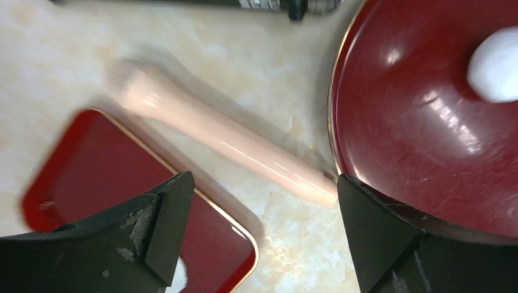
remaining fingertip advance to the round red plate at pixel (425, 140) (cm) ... 7.7
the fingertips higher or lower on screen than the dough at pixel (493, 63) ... lower
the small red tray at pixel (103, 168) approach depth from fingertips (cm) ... 8.5
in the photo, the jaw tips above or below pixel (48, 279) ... above
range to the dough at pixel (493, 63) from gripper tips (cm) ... 20.0
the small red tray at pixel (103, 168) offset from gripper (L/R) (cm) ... left: 17.6
